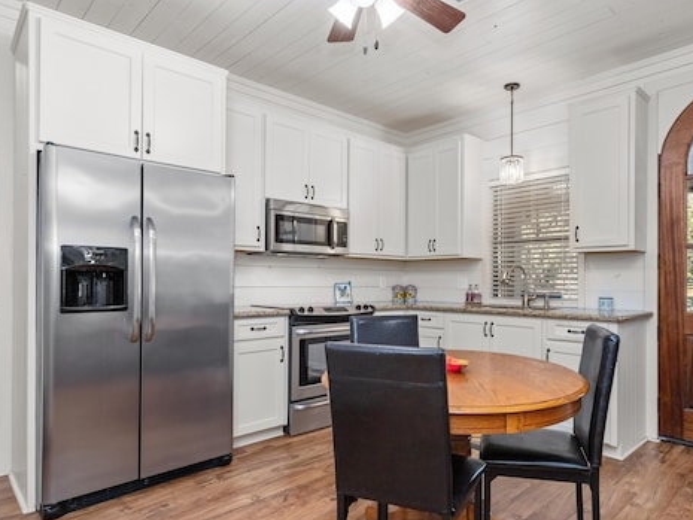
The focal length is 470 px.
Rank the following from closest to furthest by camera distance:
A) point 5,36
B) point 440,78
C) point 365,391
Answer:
point 365,391, point 5,36, point 440,78

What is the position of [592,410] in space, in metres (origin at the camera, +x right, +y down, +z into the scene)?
(0.97, 0.60, 1.73)

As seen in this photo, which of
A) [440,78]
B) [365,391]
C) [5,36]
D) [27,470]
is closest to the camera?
[365,391]

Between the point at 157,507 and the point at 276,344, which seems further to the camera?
the point at 276,344

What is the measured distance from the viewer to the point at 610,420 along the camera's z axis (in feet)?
9.44

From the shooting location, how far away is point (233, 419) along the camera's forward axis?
309 cm

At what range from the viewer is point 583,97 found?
3711 mm

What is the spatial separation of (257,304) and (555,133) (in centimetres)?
292

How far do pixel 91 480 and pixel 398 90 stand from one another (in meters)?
3.49

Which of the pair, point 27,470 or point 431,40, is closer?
point 27,470

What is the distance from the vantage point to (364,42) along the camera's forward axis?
3.30 m

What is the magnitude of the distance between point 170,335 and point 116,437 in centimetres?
58

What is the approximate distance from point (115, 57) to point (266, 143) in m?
1.20

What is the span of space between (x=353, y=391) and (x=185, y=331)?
63.3 inches

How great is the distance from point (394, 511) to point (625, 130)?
290 cm

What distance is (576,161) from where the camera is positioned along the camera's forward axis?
3416 millimetres

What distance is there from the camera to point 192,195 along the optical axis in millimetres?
2862

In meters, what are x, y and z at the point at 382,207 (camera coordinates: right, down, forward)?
(0.36, -0.50, 4.52)

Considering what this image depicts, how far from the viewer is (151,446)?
8.78ft

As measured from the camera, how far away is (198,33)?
332 cm

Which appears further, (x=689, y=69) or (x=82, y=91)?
(x=689, y=69)

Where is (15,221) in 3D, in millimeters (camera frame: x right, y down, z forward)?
(-1838, -210, 2862)

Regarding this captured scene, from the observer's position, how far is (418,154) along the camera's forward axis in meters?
4.60
